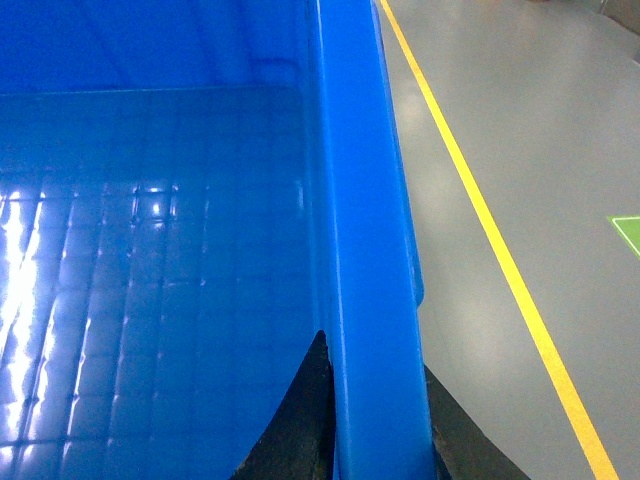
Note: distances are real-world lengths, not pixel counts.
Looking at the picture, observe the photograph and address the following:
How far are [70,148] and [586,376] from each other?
1.390m

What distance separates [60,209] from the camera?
0.256 meters

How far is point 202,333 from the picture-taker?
0.226m

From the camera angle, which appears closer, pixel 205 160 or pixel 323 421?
pixel 323 421

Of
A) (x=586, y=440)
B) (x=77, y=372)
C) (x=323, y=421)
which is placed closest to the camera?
(x=323, y=421)

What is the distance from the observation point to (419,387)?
6.9cm

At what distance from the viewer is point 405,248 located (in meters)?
0.077

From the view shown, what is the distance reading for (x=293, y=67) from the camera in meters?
0.275

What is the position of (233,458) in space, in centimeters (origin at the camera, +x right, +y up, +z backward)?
(-4.7, -10.7, -20.1)

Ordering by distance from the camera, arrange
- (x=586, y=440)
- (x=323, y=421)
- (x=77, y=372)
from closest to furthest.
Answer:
(x=323, y=421) < (x=77, y=372) < (x=586, y=440)

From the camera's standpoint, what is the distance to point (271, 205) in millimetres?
256

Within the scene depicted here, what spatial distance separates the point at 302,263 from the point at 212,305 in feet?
0.189

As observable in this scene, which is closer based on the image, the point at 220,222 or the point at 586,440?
the point at 220,222

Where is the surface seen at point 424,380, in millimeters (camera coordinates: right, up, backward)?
(17, -23, -70)

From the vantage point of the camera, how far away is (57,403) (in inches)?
8.33

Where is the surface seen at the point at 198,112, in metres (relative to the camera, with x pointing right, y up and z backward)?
(-0.090, 0.096, -0.282)

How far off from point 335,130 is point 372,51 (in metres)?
0.026

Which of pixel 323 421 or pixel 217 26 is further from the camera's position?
pixel 217 26

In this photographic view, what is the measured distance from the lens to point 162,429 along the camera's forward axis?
0.206 metres

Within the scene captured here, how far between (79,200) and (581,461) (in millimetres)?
1290

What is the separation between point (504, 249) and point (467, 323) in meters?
0.372

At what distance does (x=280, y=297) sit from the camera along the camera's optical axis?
234 millimetres

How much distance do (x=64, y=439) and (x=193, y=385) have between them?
0.225ft
